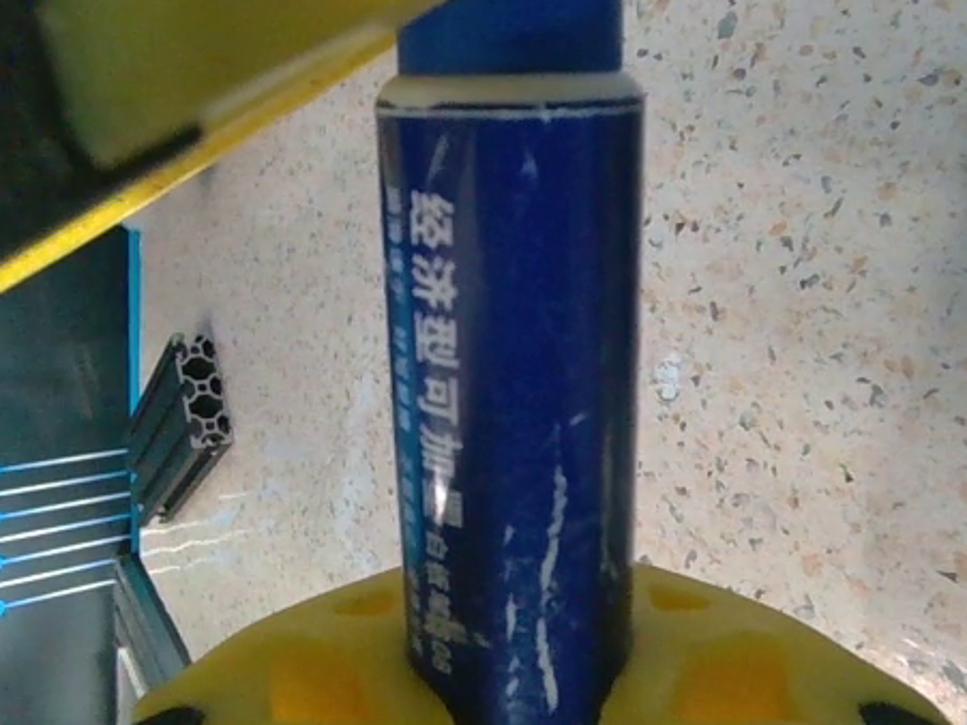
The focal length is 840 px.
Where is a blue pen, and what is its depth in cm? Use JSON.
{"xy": [511, 112], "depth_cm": 5.4}
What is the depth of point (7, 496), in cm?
60.3
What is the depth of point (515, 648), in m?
0.064
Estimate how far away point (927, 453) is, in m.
0.132
